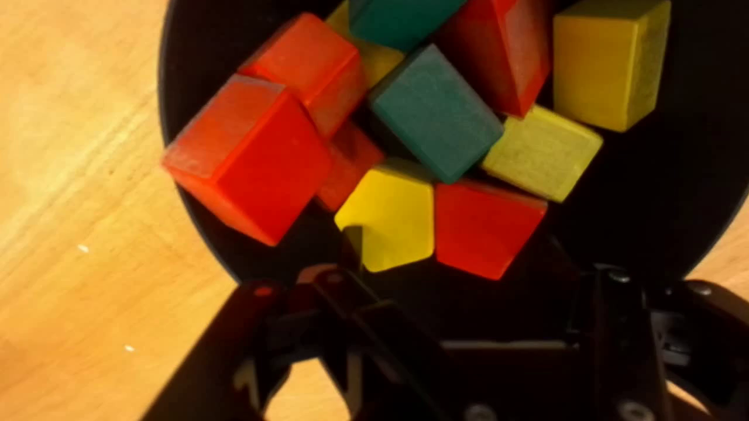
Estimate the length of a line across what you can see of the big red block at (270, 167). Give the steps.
True size: about 4.4 cm
Edge pixels: (201, 109), (310, 200)
Apparent size = sqrt((310 - 201)^2 + (200 - 109)^2) = 142 px
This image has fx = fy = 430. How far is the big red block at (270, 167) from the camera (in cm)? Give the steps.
Depth = focal length * true size / apparent size = 430 * 4.4 / 142 = 13.3 cm
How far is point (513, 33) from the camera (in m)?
0.125
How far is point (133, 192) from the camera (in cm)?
21.6
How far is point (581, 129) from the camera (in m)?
0.142
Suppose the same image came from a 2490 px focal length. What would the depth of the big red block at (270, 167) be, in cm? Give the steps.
Depth = focal length * true size / apparent size = 2490 * 4.4 / 142 = 77.2 cm
